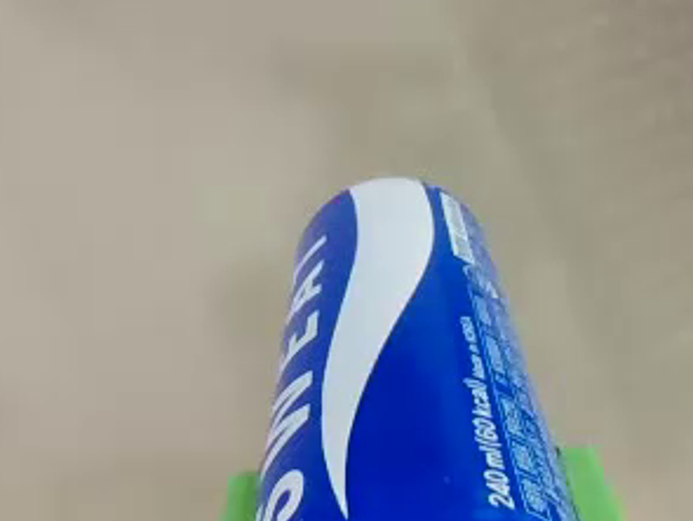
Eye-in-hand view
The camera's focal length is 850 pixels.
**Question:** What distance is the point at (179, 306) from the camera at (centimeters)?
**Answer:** roughly 41.4 centimeters

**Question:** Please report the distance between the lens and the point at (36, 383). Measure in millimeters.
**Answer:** roughly 413 millimeters

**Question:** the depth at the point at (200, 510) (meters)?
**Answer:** roughly 0.422 meters

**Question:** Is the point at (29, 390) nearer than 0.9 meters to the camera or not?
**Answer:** yes

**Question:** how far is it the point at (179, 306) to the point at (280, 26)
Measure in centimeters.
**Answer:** roughly 14.7 centimeters

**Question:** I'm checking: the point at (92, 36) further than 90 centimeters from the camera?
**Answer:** no

